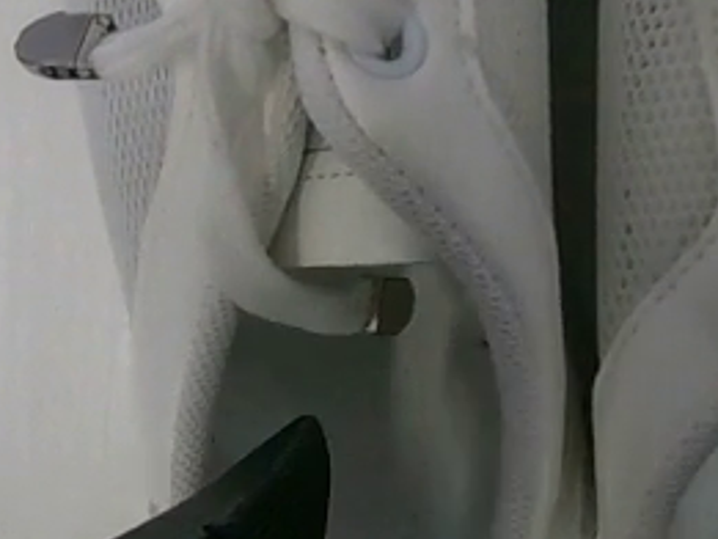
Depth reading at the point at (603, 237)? 14.2 cm
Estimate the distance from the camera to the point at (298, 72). 12.2 cm
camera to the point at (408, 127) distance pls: 12.0 cm
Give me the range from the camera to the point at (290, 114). 12.7 cm
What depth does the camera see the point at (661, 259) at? 13.1 cm
